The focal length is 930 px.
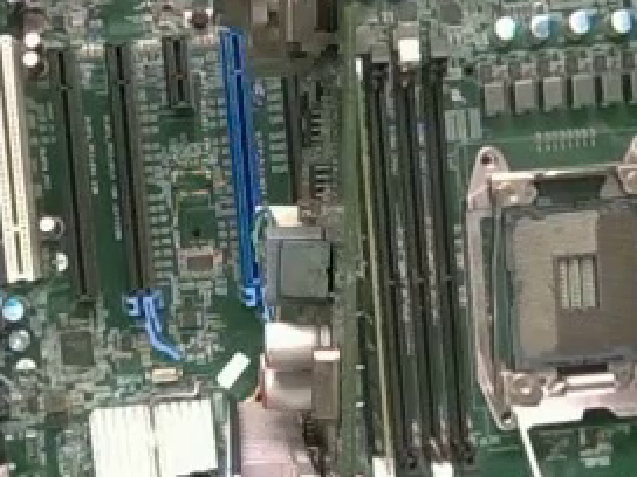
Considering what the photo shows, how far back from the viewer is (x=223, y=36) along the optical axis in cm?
32.2

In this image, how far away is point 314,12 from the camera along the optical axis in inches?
4.82

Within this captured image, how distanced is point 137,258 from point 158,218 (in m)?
0.016

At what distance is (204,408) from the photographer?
0.329 meters

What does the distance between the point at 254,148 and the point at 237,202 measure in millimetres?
20

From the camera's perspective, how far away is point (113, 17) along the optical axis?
323 mm

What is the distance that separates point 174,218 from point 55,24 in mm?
81

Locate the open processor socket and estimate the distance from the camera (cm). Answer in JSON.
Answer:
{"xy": [572, 284], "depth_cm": 34.2}

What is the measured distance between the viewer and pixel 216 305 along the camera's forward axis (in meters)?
0.331

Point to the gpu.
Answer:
[296, 284]

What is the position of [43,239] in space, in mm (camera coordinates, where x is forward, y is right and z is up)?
(322, -98, 0)

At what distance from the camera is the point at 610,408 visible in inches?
13.22

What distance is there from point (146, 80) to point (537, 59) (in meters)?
0.140

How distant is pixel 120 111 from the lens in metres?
0.319

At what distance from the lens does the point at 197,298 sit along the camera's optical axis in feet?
1.082

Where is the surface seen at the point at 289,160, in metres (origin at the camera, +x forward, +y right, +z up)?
(0.330, -0.011, 0.028)
